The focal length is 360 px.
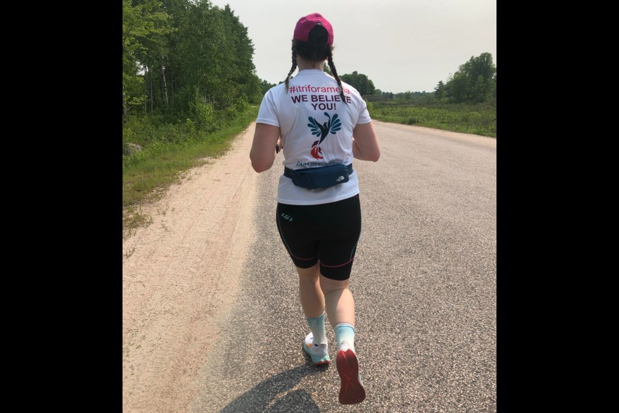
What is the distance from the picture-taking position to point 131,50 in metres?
22.9

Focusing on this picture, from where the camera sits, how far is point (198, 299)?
351 centimetres

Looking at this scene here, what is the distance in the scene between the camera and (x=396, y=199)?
22.4 ft

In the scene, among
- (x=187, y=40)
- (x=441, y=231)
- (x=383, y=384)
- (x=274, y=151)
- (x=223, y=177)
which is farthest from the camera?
(x=187, y=40)

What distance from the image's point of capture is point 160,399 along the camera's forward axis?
2.29 m

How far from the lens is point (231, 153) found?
13.9 m

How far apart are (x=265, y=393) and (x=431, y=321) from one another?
59.3 inches

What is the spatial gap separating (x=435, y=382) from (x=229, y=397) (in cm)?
134

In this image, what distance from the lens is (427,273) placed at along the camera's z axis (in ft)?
12.7

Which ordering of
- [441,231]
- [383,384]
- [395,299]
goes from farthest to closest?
[441,231]
[395,299]
[383,384]

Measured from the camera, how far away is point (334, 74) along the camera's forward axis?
2.03m

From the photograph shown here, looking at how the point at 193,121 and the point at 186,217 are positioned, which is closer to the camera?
the point at 186,217

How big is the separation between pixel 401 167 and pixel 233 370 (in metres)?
8.32

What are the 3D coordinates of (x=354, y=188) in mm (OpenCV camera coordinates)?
(260, -105, 2064)

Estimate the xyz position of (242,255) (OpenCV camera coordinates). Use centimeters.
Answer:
(-83, 61, 451)

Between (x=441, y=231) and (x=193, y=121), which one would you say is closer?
(x=441, y=231)

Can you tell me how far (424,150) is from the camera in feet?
43.7

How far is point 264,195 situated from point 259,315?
4468mm

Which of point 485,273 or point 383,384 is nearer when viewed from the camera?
point 383,384

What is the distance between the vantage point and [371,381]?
2.39 metres

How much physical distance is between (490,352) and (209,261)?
3.09 metres

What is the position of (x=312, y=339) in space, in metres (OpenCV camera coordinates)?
(0.02, 1.00, 2.72)

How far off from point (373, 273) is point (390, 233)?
1.29 metres
